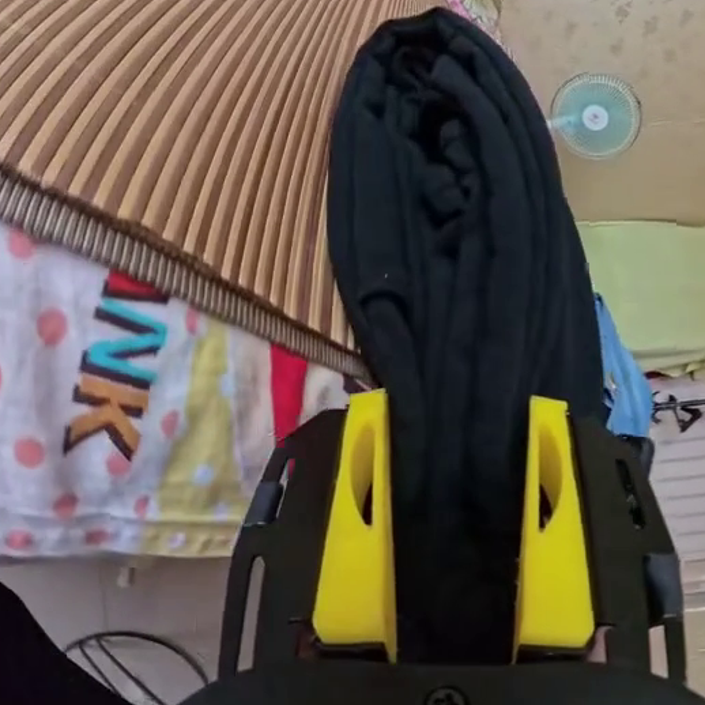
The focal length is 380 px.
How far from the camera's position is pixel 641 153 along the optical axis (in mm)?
1643

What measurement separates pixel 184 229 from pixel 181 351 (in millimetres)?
58

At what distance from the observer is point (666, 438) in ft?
6.495

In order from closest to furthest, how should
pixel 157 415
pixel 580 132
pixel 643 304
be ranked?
pixel 157 415 → pixel 580 132 → pixel 643 304

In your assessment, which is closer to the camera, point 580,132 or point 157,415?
point 157,415

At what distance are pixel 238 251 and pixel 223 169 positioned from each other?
49 mm

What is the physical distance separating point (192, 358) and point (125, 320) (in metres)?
0.037

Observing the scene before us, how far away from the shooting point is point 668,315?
1.867m

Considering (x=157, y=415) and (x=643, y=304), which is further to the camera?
(x=643, y=304)

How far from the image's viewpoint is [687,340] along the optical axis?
1.771m

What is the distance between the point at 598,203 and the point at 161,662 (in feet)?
10.029

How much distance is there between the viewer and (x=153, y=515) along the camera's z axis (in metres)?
0.171

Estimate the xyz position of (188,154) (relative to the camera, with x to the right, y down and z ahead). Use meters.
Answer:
(-0.091, -0.103, 0.187)

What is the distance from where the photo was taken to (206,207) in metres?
0.193

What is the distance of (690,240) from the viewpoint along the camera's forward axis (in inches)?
75.29

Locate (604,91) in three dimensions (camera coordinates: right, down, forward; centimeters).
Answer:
(95.3, -117.3, 120.0)

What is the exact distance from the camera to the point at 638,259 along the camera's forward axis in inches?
80.62

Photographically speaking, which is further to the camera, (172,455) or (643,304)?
(643,304)

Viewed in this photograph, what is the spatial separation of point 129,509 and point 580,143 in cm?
192.3

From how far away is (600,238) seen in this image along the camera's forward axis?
86.67 inches

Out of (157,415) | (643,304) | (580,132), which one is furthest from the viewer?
(643,304)

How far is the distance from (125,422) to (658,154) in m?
2.609

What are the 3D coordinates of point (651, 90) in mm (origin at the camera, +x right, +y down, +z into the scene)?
(1332, -1409, 1289)
